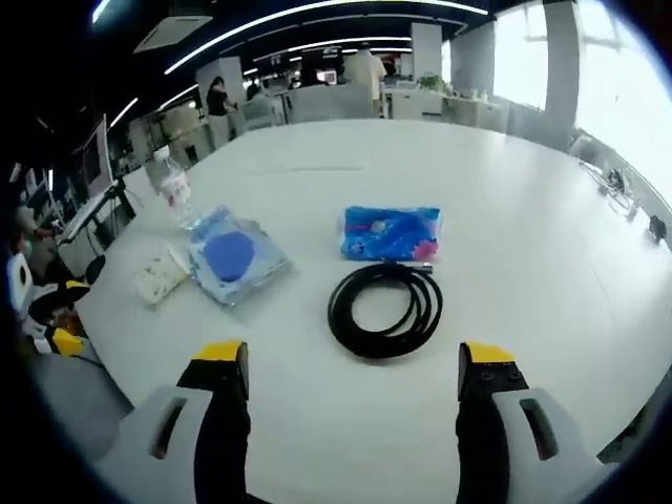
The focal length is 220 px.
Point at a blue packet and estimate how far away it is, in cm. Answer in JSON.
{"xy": [391, 232], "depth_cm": 29.4}
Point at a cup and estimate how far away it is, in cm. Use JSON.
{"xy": [161, 277], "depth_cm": 22.3}
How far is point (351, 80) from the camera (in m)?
2.209
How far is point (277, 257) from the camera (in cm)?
28.2
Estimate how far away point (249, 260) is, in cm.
28.2
